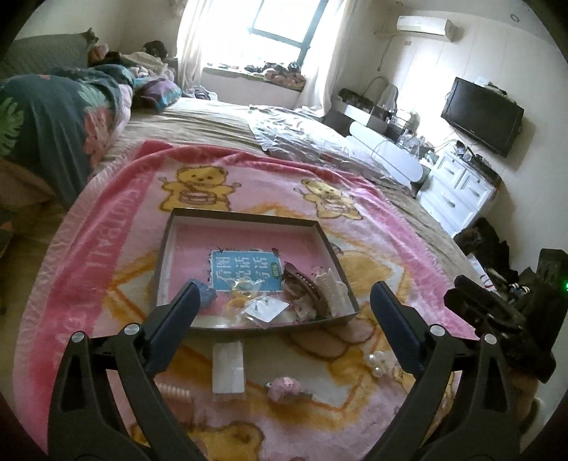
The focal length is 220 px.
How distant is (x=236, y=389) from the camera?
7.44 inches

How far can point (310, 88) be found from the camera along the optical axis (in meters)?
2.42

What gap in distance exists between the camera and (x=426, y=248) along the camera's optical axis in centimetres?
60.1

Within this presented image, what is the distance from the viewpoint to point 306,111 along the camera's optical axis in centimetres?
243.5

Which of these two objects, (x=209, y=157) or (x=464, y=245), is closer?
(x=209, y=157)

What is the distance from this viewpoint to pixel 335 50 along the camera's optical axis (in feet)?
6.52

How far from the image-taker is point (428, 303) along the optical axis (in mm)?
420

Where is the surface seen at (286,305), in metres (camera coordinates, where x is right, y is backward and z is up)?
(0.004, -0.302, -0.115)

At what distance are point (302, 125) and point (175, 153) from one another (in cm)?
109.1

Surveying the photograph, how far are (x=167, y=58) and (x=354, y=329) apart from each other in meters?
2.73

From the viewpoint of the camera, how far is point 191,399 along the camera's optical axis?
17.4 cm

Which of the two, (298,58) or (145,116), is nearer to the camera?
(145,116)

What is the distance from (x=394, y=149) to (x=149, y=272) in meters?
2.04

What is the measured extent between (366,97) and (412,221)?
2639mm

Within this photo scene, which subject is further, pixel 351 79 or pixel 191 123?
pixel 351 79

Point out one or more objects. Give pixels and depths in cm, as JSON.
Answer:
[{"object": "blanket", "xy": [107, 248], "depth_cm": 28.8}]

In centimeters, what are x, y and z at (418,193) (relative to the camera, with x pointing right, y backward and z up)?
(112.7, -157.3, 27.1)

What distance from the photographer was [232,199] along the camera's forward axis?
50.3 centimetres
